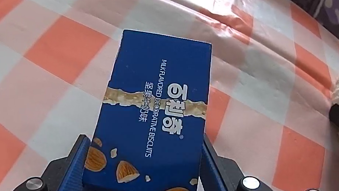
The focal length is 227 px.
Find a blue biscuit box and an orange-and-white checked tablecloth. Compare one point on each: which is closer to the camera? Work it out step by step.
Blue biscuit box: at (155, 120), depth ≈ 10.8 cm
Orange-and-white checked tablecloth: at (0, 68), depth ≈ 16.6 cm
Compare the depths: 10.8 < 16.6
Closer: blue biscuit box
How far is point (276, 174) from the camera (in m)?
0.142
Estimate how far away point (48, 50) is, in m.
0.180
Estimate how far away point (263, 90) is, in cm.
17.9
